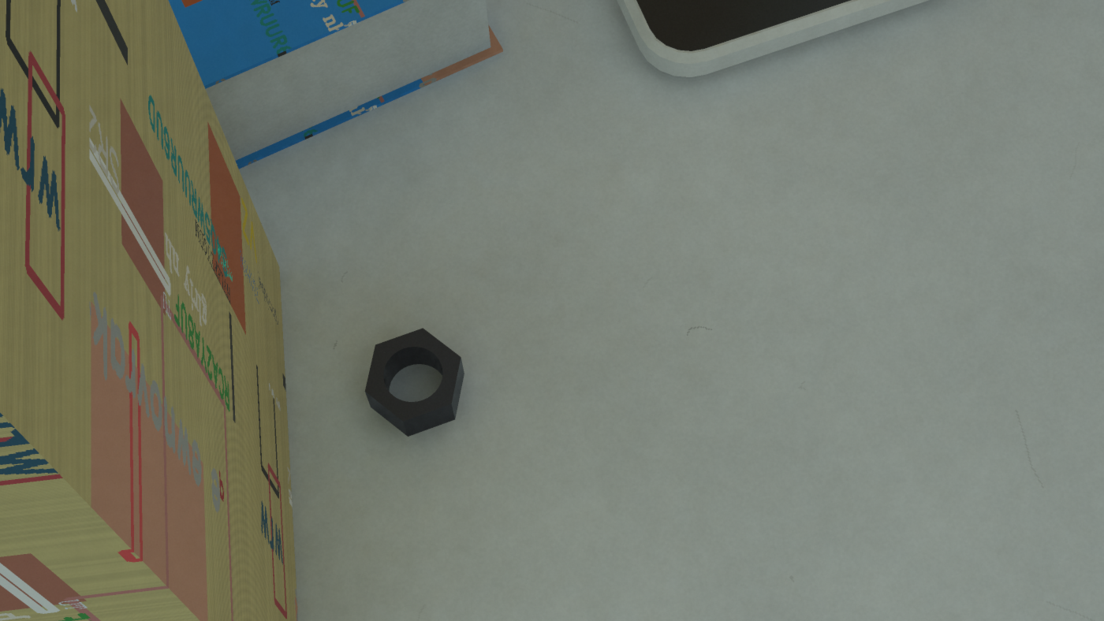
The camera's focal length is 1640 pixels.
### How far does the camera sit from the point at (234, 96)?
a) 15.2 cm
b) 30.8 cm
b) 30.8 cm

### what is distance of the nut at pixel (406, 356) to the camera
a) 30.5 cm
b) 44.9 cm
a) 30.5 cm

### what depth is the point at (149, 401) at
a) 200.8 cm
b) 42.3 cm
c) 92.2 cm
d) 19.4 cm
d) 19.4 cm

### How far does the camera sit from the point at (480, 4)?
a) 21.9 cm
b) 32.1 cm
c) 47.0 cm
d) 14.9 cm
b) 32.1 cm

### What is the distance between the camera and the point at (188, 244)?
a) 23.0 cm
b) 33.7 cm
a) 23.0 cm

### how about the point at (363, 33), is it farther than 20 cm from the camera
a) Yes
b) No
a) Yes

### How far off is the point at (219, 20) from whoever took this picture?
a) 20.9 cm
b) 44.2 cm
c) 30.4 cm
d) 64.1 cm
c) 30.4 cm

